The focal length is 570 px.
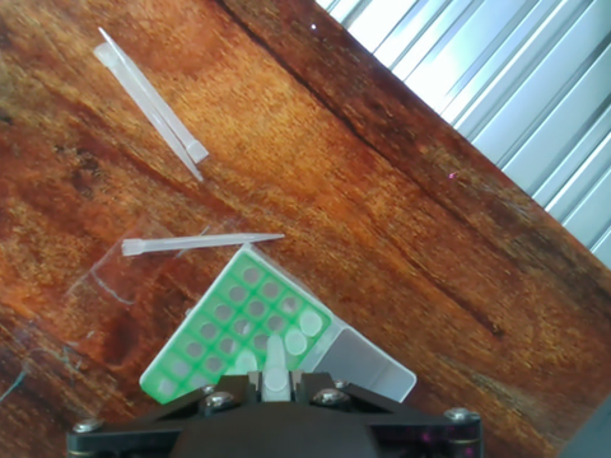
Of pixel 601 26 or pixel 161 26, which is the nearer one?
pixel 161 26

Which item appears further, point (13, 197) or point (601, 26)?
point (601, 26)

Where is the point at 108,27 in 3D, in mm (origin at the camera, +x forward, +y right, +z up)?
(524, -181, 186)

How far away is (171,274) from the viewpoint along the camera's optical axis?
0.540m

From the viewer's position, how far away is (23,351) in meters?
0.531

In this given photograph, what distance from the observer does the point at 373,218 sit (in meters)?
0.555

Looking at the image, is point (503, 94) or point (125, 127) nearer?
point (125, 127)

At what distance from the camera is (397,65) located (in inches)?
21.72

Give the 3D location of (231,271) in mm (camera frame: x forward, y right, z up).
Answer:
(416, -54, -31)

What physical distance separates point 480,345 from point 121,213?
0.368 metres

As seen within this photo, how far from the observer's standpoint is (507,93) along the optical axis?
564 mm

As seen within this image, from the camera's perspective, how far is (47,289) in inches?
20.89

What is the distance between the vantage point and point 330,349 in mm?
434

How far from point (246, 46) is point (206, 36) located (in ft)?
0.124

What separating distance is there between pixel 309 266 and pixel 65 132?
0.260m

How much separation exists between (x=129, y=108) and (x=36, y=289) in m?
0.189

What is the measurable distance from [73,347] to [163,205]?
0.158 meters

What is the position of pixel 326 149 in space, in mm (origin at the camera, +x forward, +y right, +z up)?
(548, 20, 76)

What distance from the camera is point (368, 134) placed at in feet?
1.807

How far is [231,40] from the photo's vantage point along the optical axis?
0.535m

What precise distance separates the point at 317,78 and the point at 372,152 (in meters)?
0.087
